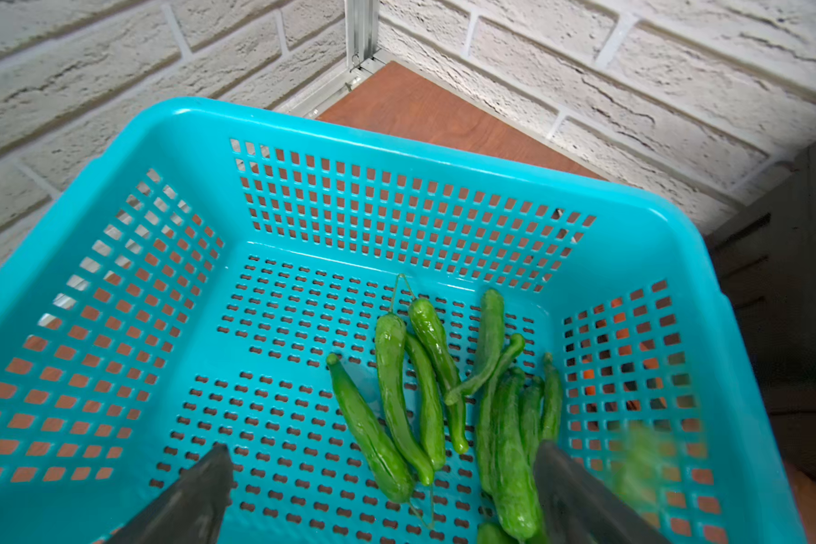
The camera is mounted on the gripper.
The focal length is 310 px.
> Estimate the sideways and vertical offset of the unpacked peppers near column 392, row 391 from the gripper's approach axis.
right 0.004 m, down 0.075 m
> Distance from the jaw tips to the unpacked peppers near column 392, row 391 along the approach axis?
0.095 m
